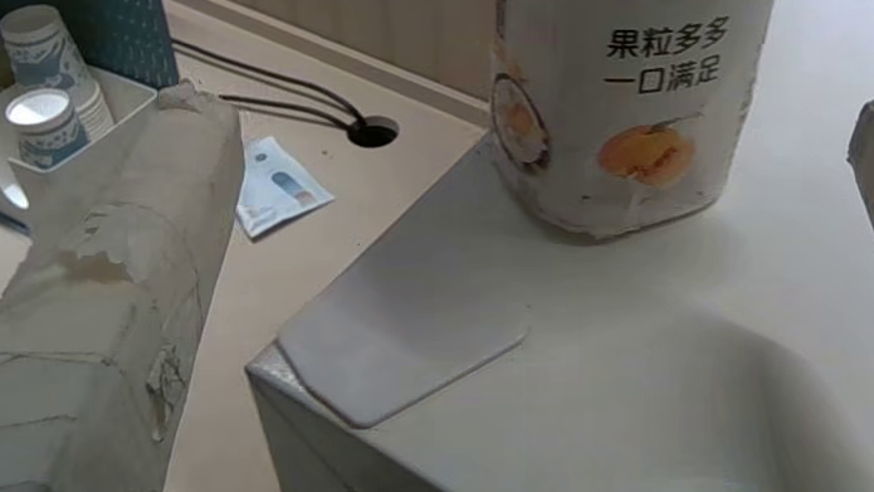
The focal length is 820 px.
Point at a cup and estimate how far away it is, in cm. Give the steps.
Pixel: (53, 135)
Opposite edges: (28, 91), (61, 161)
Size in pixels = sqrt((61 - 28)^2 + (161 - 91)^2) = 77 px
Physical size: about 7.0 cm
Depth = focal length * physical size / size in pixels = 820 * 7.0 / 77 = 74.5 cm
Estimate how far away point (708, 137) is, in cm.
15.5
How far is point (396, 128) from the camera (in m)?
0.950
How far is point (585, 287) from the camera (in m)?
0.158
